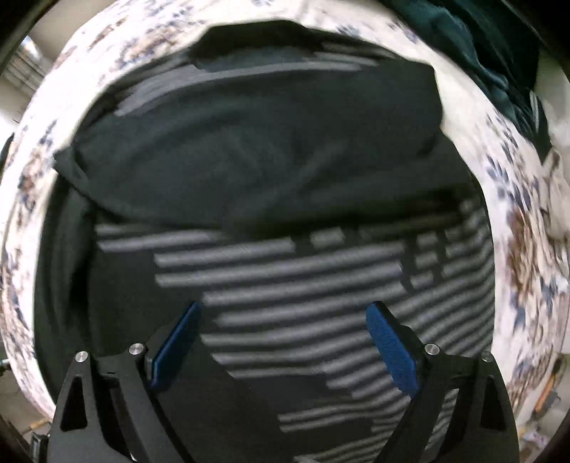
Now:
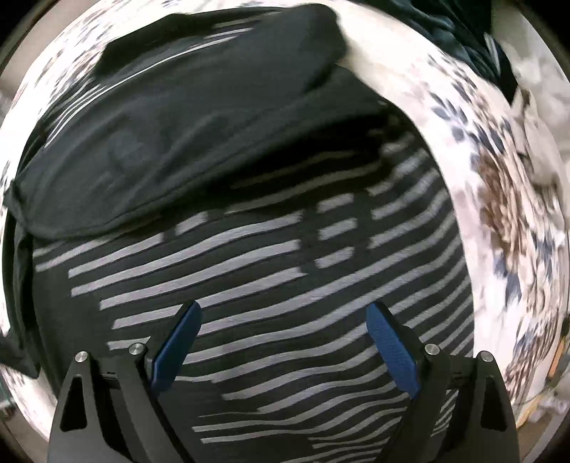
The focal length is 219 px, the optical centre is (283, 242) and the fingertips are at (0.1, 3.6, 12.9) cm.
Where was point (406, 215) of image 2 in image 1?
[465, 254]
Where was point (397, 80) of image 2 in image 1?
[466, 142]
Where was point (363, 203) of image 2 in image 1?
[440, 241]
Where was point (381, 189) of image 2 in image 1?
[452, 232]
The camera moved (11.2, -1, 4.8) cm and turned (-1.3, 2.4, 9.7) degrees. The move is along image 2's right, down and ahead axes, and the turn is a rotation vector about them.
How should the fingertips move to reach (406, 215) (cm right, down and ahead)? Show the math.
In image 1: (465, 254)
Lens distortion: too large to triangulate
Depth ~ 13.7 cm
Right of the camera ~ 8.8 cm
Down from the camera ~ -1.9 cm
Offset = (right, down, depth) - fingertips = (8.8, -1.9, 13.7) - (0.1, 3.6, 12.9) = (8.7, -5.5, 0.8) cm
Between the fingers? no
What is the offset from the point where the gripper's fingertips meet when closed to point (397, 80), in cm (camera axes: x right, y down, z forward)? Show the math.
In image 1: (466, 142)
Lens distortion: too large to triangulate
Depth ~ 17.4 cm
Right of the camera ~ 13.1 cm
Down from the camera ~ -18.8 cm
Offset = (right, down, depth) - fingertips = (13.1, -18.8, 17.4) - (0.1, 3.6, 12.9) = (13.0, -22.4, 4.5) cm
Between the fingers? no
